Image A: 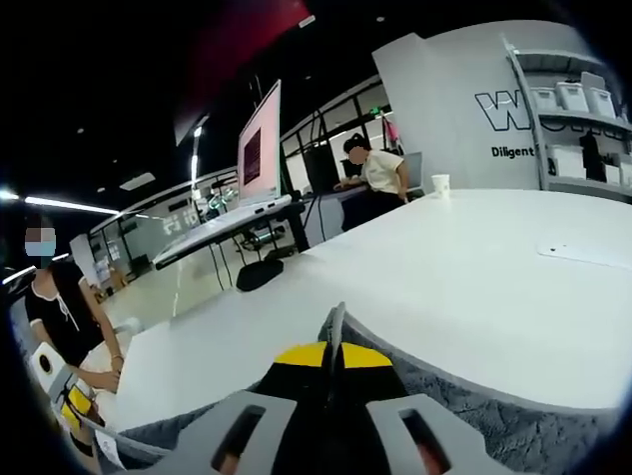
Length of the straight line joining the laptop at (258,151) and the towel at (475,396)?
~526 millimetres
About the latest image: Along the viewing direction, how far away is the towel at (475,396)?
~74 millimetres
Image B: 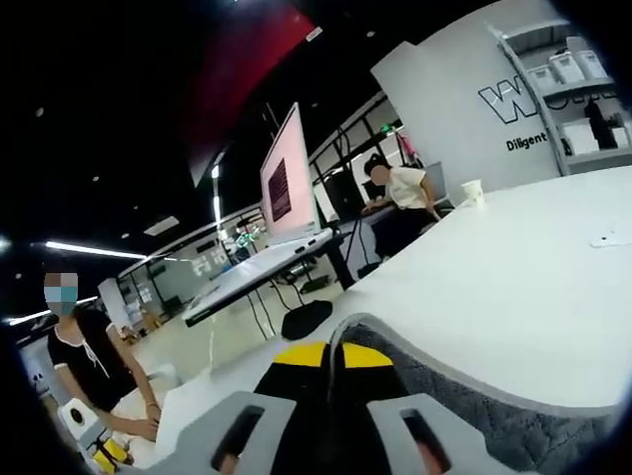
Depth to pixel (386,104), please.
~2954 millimetres
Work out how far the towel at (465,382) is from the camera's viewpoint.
~100 millimetres
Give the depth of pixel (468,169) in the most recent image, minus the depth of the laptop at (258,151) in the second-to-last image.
1379 millimetres
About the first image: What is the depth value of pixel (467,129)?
~1649 millimetres
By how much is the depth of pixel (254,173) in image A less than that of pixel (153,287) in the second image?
4043 millimetres
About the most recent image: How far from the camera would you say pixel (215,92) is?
~381 millimetres
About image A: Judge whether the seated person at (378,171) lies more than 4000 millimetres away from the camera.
No
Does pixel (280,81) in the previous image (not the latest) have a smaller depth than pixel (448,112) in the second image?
Yes
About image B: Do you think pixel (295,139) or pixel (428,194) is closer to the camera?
Pixel (295,139)
